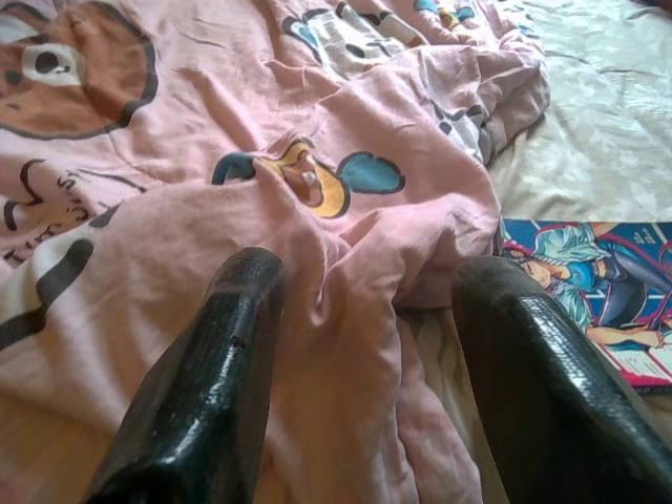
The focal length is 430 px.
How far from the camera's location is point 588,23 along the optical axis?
0.76 m

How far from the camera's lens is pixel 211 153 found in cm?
32.9

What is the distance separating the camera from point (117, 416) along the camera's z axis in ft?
0.58

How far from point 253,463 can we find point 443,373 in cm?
20.5

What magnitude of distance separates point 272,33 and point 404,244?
36.8 centimetres

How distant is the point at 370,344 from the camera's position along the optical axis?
0.655 ft

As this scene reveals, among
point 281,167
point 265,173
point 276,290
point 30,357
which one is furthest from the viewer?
point 281,167

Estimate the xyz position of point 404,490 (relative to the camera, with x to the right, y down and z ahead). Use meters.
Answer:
(0.033, 0.117, 0.203)

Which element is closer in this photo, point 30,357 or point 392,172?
point 30,357

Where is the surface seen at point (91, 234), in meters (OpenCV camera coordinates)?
(-0.118, -0.007, 0.203)

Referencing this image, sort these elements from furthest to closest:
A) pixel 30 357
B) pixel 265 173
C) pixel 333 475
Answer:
1. pixel 265 173
2. pixel 333 475
3. pixel 30 357

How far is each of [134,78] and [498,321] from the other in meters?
0.40

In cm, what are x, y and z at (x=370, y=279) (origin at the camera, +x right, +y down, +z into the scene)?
(1.6, 1.4, 20.4)

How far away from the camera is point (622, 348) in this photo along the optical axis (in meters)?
0.29

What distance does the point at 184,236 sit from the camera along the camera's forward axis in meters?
0.20

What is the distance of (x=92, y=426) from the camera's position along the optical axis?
176 mm

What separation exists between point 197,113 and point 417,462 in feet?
1.04

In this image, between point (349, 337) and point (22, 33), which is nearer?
point (349, 337)

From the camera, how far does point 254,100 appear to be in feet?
1.29

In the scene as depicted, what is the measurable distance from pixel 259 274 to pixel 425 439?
16.9 centimetres

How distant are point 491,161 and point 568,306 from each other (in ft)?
0.57

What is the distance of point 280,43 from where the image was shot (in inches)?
18.10

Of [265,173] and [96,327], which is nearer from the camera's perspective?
[96,327]
